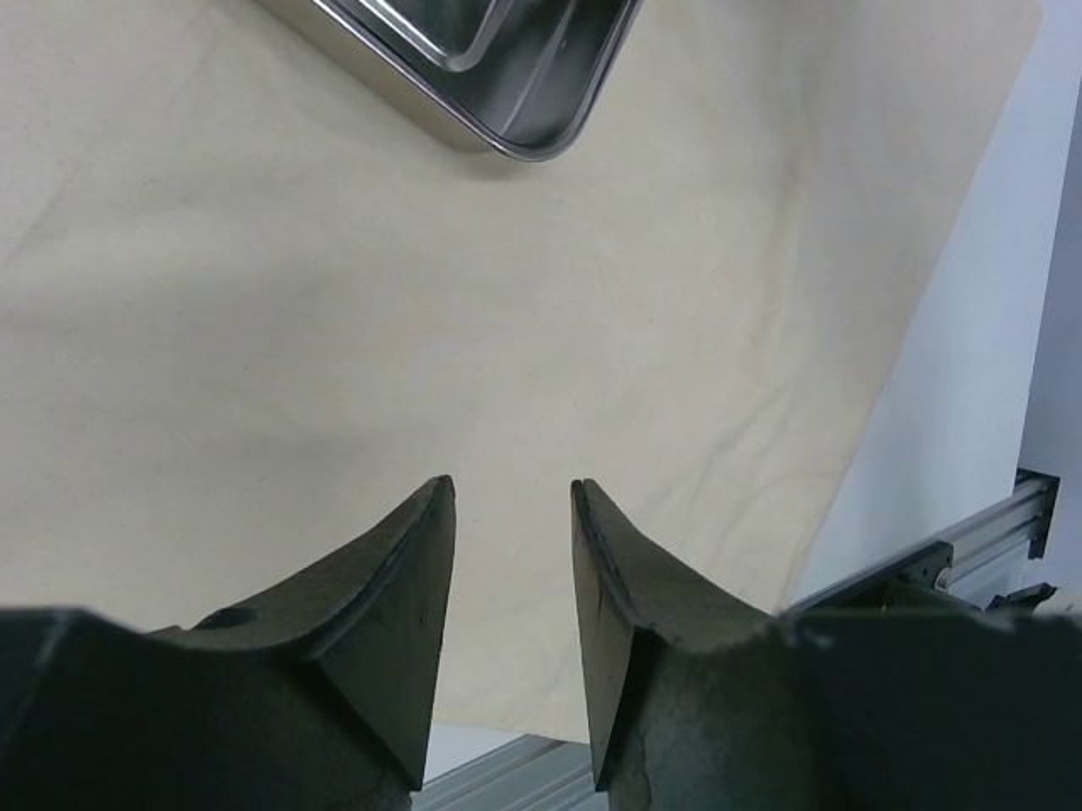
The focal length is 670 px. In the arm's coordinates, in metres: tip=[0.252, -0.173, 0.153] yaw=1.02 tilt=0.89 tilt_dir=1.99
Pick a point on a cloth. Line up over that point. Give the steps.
Cloth: at (283, 308)
Going straight down, the gripper lands at: (332, 401)
Offset right in the picture: about -0.016 m
Offset up in the picture: about 0.036 m
Picture right, in the arm's axes = (cos(yaw), sin(yaw)) = (cos(1.02), sin(1.02)) = (0.523, 0.852)
Picture up, in the arm's axes = (-sin(yaw), cos(yaw)) = (-0.852, 0.523)
Move = offset right * picture right + offset up * picture up = -0.016 * (0.523, 0.852) + 0.036 * (-0.852, 0.523) = (-0.039, 0.005) m
Goal = tip + move = (0.252, -0.173) + (-0.039, 0.005) = (0.213, -0.168) m
Length of the move = sqrt((-0.039)^2 + 0.005^2) = 0.039 m
Lined up before moving (within 0.02 m)? 0.039 >= 0.02, so no
